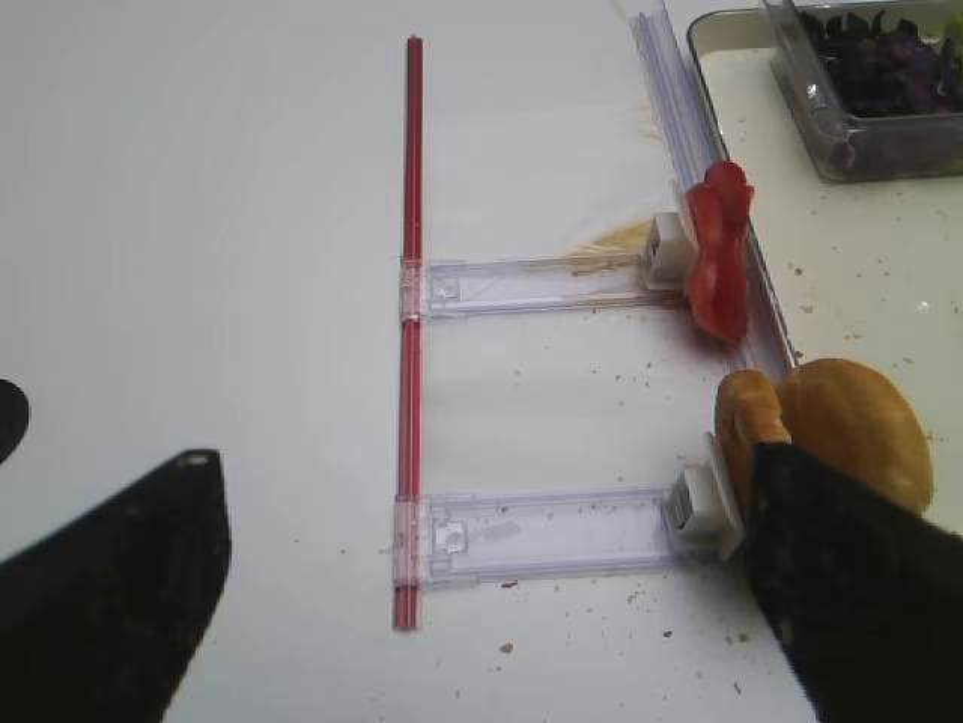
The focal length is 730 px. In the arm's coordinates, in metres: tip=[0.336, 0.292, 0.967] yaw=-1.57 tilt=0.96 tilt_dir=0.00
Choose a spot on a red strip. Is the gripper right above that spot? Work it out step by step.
Red strip: at (410, 414)
Going straight down, the gripper lands at: (481, 690)
Offset right in the image ≈ -0.034 m
Offset up in the image ≈ 0.123 m
Image right, in the arm's axes = (cos(yaw), sin(yaw)) = (cos(-1.57), sin(-1.57)) = (0.001, -1.000)
Image up, in the arm's axes = (-sin(yaw), cos(yaw)) = (1.000, 0.001)
Move = offset right × image right + offset up × image up = -0.034 × (0.001, -1.000) + 0.123 × (1.000, 0.001) = (0.123, 0.034) m
Target = tip + move = (0.336, 0.292) + (0.123, 0.034) = (0.459, 0.326) m
Length of the move = √(0.123² + 0.034²) = 0.128 m
Lined up (within 0.02 m)? 0.128 ≥ 0.02, so no
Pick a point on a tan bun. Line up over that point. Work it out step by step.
Tan bun: at (847, 414)
Going straight down, the gripper lands at: (481, 690)
Offset right in the image ≈ 0.132 m
Offset up in the image ≈ 0.077 m
Image right, in the arm's axes = (cos(yaw), sin(yaw)) = (cos(-1.57), sin(-1.57)) = (0.001, -1.000)
Image up, in the arm's axes = (-sin(yaw), cos(yaw)) = (1.000, 0.001)
Move = offset right × image right + offset up × image up = 0.132 × (0.001, -1.000) + 0.077 × (1.000, 0.001) = (0.077, -0.132) m
Target = tip + move = (0.336, 0.292) + (0.077, -0.132) = (0.413, 0.160) m
Length of the move = √(0.077² + (-0.132)²) = 0.153 m
Lined up already (within 0.02 m)? 0.153 ≥ 0.02, so no
